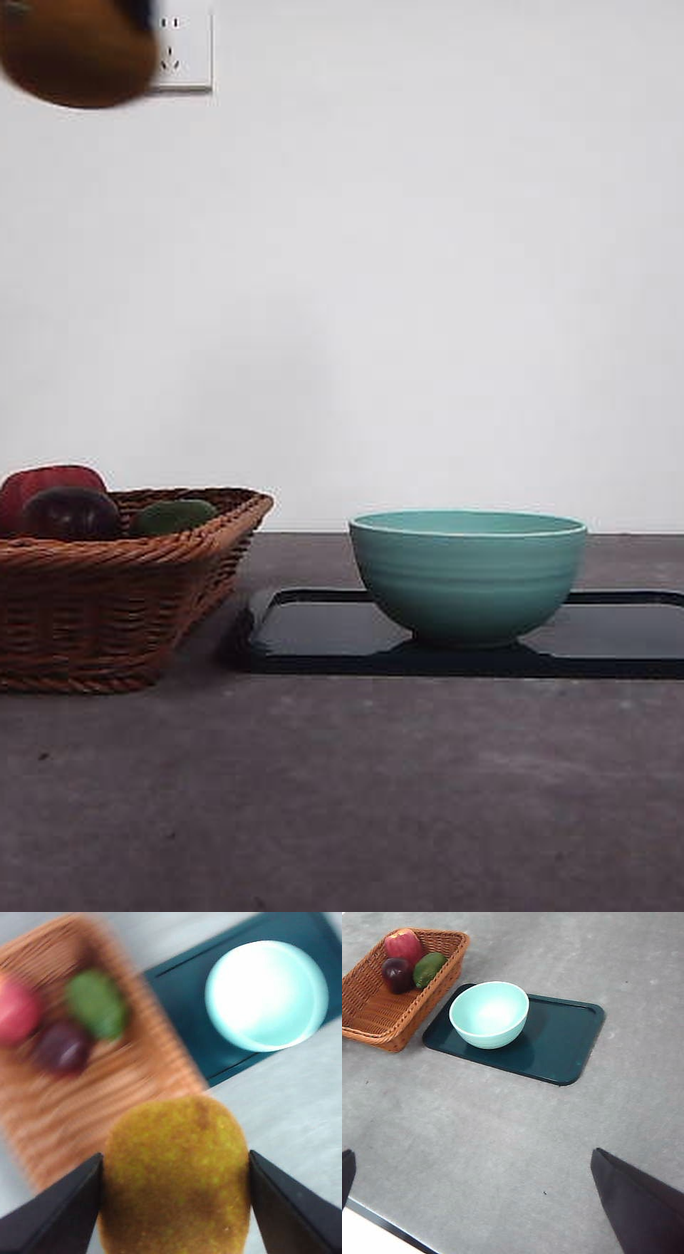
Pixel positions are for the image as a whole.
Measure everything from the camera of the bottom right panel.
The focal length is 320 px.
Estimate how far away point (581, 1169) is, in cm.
37.2
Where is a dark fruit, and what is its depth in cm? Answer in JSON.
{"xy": [398, 974], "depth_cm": 57.9}
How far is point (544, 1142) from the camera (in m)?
0.40
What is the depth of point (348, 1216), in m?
0.40
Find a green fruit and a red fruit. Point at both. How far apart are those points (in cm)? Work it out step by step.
Green fruit: at (428, 968), depth: about 57.4 cm
Red fruit: at (404, 944), depth: about 61.0 cm
Difference in the image plane: about 7.7 cm
Depth difference = 61.0 - 57.4 = 3.6 cm
Total distance = sqrt(difference in the image plane^2 + depth difference^2) = sqrt(7.7^2 + 3.6^2) = 8.5 cm
